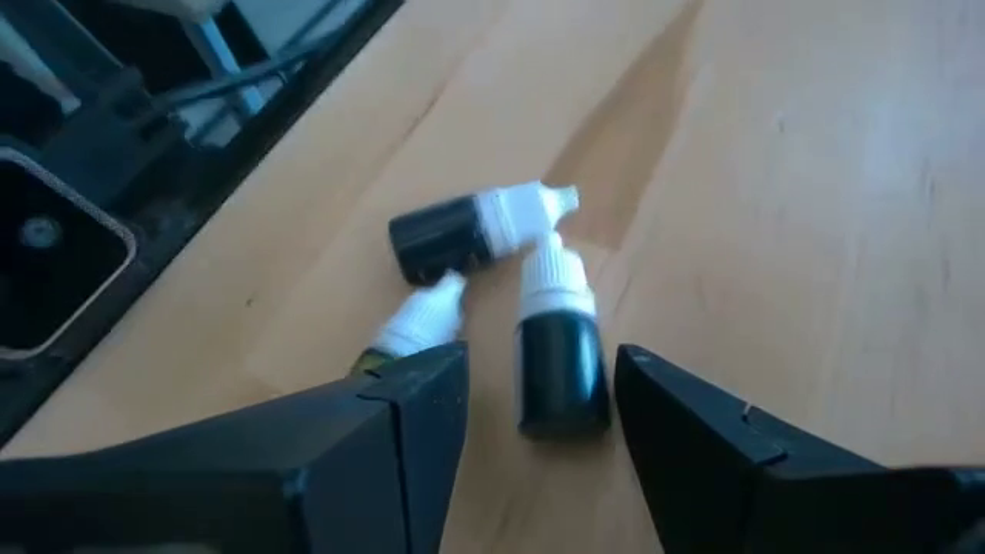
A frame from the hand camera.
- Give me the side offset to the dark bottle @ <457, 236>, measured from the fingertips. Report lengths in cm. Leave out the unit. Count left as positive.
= +2.1
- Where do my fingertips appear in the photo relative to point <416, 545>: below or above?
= above
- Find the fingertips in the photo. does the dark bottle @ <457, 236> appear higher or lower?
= higher
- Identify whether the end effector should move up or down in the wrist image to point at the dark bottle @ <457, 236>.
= up
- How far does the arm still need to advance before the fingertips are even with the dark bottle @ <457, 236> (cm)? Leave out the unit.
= 2.4
